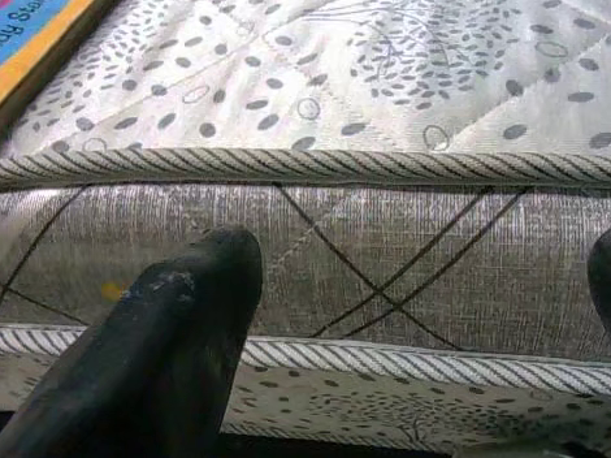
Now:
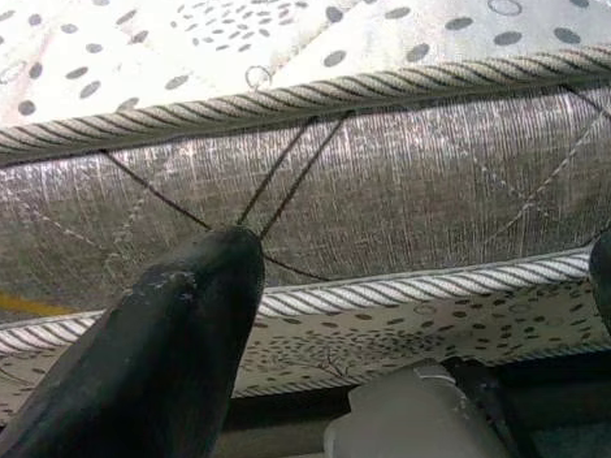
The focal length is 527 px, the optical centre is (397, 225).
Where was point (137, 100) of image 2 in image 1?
[313, 140]
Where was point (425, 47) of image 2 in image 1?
[610, 136]
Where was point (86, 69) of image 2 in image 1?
[266, 102]
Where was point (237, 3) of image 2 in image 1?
[417, 61]
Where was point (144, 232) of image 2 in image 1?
[297, 269]
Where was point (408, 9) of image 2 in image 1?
[591, 95]
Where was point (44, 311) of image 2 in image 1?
hidden
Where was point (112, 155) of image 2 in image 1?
[285, 190]
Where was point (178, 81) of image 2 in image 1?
[355, 128]
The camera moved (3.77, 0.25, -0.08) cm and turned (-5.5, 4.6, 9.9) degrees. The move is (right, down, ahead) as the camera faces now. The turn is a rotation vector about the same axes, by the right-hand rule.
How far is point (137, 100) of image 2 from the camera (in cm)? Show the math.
Same point in image 1: (313, 140)
Lens distortion: small
Without the rotation = (313, 140) rotated by (5.5, -4.6, -9.9) degrees = (249, 106)
Parallax in x = 249 − 137 = 112 px
Pixels from centre = 249 − 397 = -148 px
Depth = (focal length × move right − pixels from centre × move ahead) ÷ parallax = (527 × 3.77 − (-148) × (-0.08)) ÷ 112 = (1986.79 − 11.84) ÷ 112 = 1974.95 ÷ 112 = 17.6 cm
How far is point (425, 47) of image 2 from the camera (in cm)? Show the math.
Same point in image 1: (610, 136)
Lens distortion: small
Without the rotation = (610, 136) rotated by (5.5, -4.6, -9.9) degrees = (544, 54)
Parallax in x = 544 − 425 = 119 px
Pixels from centre = 544 − 397 = 147 px
Depth = (focal length × move right − pixels from centre × move ahead) ÷ parallax = (527 × 3.77 − 147 × (-0.08)) ÷ 119 = (1986.79 − (-11.76)) ÷ 119 = 1998.55 ÷ 119 = 16.8 cm
